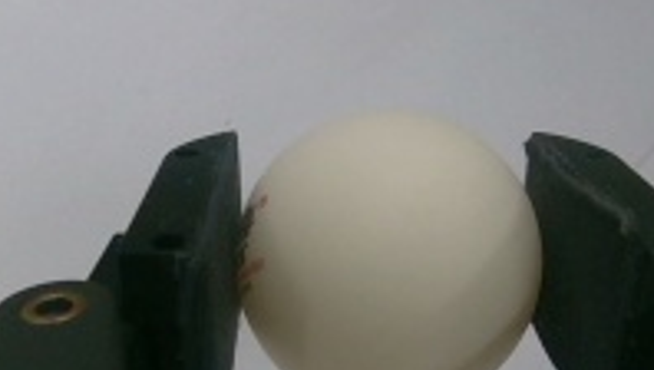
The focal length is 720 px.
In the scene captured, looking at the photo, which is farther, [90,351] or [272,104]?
[272,104]

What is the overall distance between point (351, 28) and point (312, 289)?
238 millimetres

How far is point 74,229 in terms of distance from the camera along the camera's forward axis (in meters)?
0.246

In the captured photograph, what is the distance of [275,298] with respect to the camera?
0.097m

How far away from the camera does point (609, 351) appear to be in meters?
0.084

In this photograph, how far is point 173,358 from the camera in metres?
0.081

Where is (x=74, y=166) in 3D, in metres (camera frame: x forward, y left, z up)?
(0.263, 0.091, 0.006)

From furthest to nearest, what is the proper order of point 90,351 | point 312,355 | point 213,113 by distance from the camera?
point 213,113 > point 312,355 > point 90,351

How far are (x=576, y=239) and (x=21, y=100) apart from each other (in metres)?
0.244

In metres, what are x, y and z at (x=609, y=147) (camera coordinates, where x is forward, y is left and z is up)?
(0.284, -0.112, 0.015)

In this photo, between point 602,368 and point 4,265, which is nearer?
point 602,368

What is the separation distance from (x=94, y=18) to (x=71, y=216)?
0.104 m

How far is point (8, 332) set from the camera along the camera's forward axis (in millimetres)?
71

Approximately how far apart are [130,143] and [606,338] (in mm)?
217

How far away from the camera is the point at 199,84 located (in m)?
0.291

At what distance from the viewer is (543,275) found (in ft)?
0.342

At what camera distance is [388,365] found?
0.310 feet

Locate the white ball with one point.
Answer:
(391,262)
